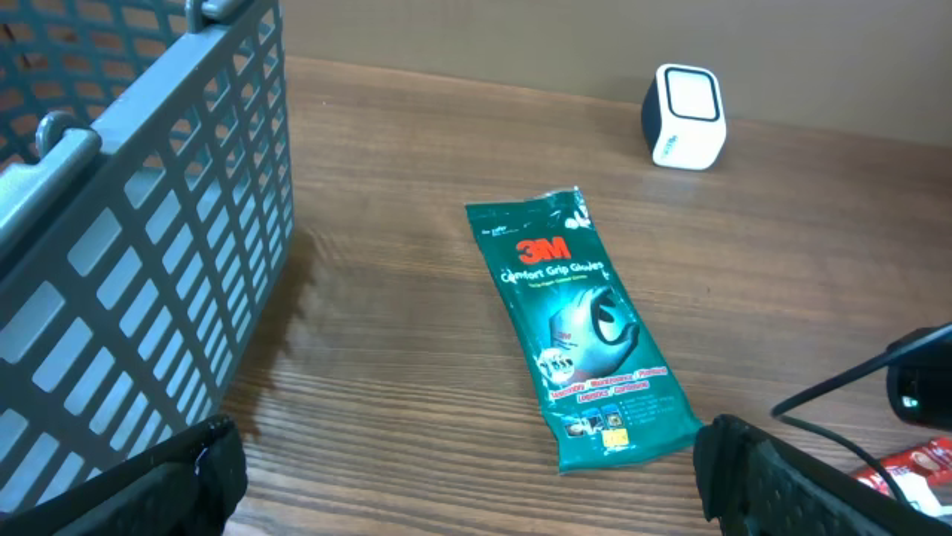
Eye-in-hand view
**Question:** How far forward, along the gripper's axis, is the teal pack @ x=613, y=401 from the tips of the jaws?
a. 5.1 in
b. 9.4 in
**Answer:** b

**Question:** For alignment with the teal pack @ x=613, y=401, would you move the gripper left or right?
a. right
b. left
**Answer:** a

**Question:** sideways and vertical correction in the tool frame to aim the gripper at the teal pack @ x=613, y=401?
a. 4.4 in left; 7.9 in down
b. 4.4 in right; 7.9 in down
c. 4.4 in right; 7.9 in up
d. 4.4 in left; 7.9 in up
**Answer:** b

